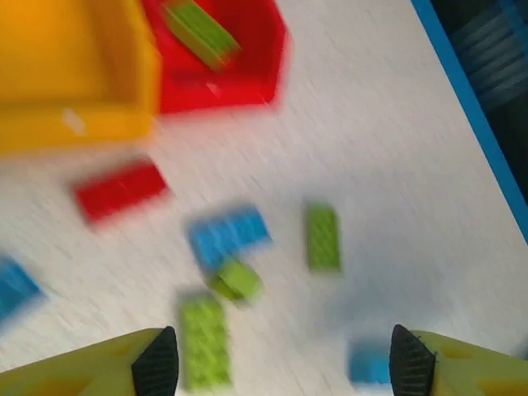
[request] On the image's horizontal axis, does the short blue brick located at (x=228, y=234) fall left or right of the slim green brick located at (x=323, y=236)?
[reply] left
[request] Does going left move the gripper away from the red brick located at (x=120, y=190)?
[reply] no
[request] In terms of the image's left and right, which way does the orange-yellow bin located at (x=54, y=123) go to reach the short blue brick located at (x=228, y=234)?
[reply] right
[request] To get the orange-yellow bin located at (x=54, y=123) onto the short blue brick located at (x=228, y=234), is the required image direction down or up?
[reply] down
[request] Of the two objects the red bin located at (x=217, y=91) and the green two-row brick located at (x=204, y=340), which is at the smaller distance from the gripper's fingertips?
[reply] the green two-row brick
